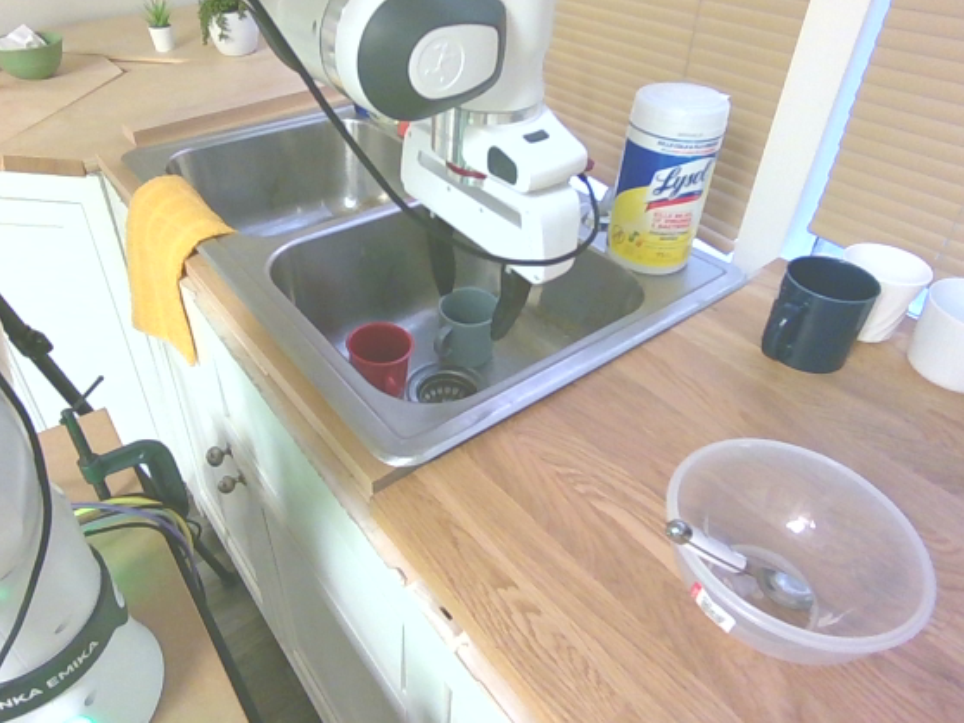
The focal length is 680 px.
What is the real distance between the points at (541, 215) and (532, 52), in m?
0.114
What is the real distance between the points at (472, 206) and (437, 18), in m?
0.192
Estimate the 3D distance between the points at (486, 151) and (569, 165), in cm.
6.2
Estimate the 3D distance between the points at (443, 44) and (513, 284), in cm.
22.4
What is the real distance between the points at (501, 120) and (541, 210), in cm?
7.3
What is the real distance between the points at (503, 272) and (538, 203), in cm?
9.6
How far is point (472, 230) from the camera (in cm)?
58.3
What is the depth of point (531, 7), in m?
0.457
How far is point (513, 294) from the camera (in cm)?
58.7
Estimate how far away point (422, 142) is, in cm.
60.2
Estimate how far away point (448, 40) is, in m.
0.415
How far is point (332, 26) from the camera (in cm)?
43.2
